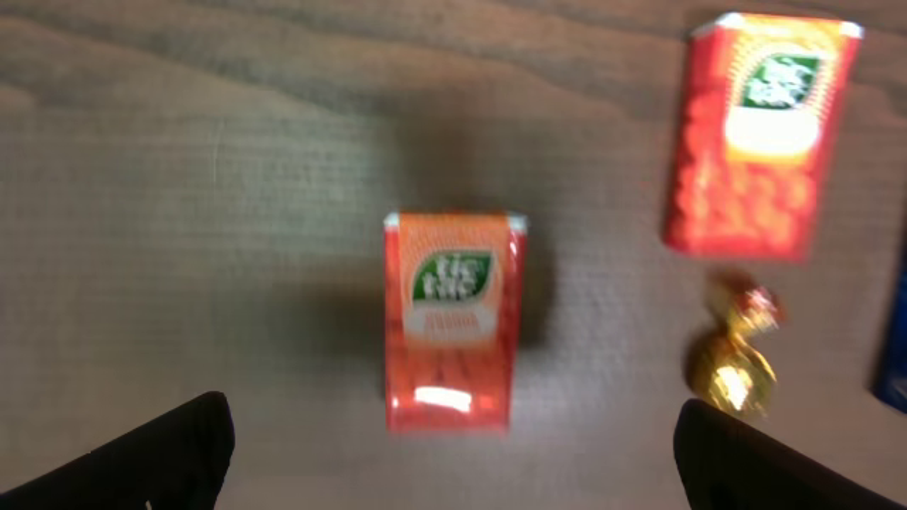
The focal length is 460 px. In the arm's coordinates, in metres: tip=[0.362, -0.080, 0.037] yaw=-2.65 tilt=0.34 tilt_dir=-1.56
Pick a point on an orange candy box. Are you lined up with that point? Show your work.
Orange candy box: pixel (447, 319)
Spot straight below the gripper: (432, 357)
Offset right in the image: about 0.005 m
Offset up in the image: about 0.011 m
Image right, in the arm's axes = (cos(yaw), sin(yaw)) = (cos(-2.65), sin(-2.65)) = (-0.882, -0.472)
Image up, in the arm's axes = (-sin(yaw), cos(yaw)) = (0.472, -0.882)
Move = offset right * image right + offset up * image up = 0.005 * (-0.882, -0.472) + 0.011 * (0.472, -0.882) = (0.001, -0.012) m
New position = tip + move = (0.362, -0.080) + (0.001, -0.012) = (0.363, -0.092) m
Distance to move = sqrt(0.001^2 + (-0.012)^2) = 0.012 m
Lined up (within 0.02 m)? 0.012 < 0.02, so yes
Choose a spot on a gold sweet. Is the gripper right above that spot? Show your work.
Gold sweet: pixel (737, 356)
Spot straight below the gripper: (432, 357)
Offset right in the image: about 0.097 m
Offset up in the image: about -0.004 m
Image right, in the arm's axes = (cos(yaw), sin(yaw)) = (cos(-2.65), sin(-2.65)) = (-0.882, -0.472)
Image up, in the arm's axes = (-sin(yaw), cos(yaw)) = (0.472, -0.882)
Move = offset right * image right + offset up * image up = 0.097 * (-0.882, -0.472) + (-0.004) * (0.472, -0.882) = (-0.087, -0.042) m
New position = tip + move = (0.362, -0.080) + (-0.087, -0.042) = (0.275, -0.122) m
Distance to move = sqrt((-0.087)^2 + (-0.042)^2) = 0.097 m
Lined up (within 0.02 m)? 0.097 >= 0.02, so no
